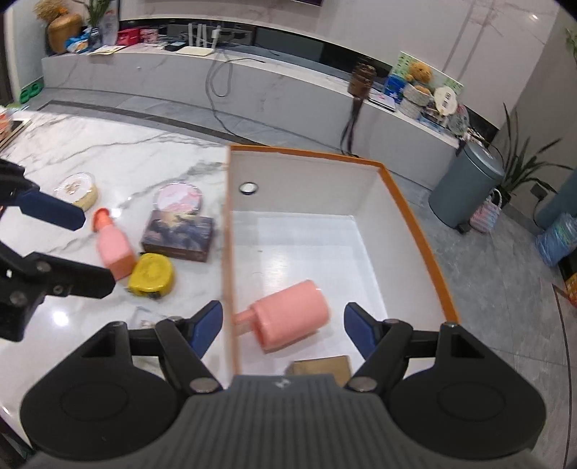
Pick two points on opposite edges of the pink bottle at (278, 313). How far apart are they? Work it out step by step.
Actual size ≈ 5.7 cm
Edges: (270, 294), (292, 344)
Size in the image = √((292 − 270)² + (344 − 294)²) = 55 px
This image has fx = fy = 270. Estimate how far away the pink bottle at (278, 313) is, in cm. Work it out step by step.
Depth = focal length × actual size / size in the image = 270 × 5.7 / 55 = 28.0 cm
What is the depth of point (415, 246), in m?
0.29
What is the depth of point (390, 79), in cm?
117.1
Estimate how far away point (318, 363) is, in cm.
24.2
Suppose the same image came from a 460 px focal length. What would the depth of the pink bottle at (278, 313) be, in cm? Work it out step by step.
Depth = focal length × actual size / size in the image = 460 × 5.7 / 55 = 47.7 cm
